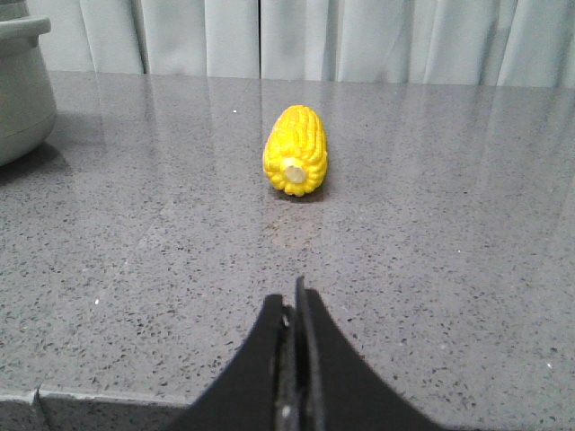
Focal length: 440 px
To be in line with the pot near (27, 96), the fingertips should slide 21.9 cm to the left.
In my own camera frame, to point at the pot I have to go up.
The yellow corn cob lies at roughly 33.0 cm from the camera.
From where the picture was taken, the pot is about 37.1 cm away.
